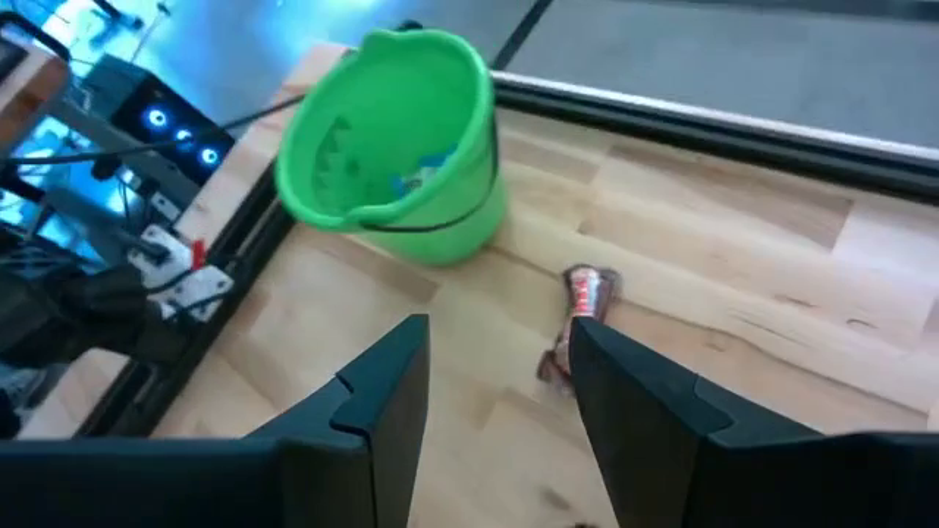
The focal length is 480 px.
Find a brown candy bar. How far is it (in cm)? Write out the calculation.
Pixel: (592, 283)
Endpoints: (548, 382), (596, 267)
Apparent span = √((596 - 548)² + (382 - 267)²) = 125 px
Physical span ≈ 8.8 cm
Depth = focal length · physical span / apparent span = 480 · 8.8 / 125 = 33.8 cm
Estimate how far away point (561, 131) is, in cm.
43.1
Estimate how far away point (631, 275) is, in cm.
35.2
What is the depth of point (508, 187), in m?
0.430
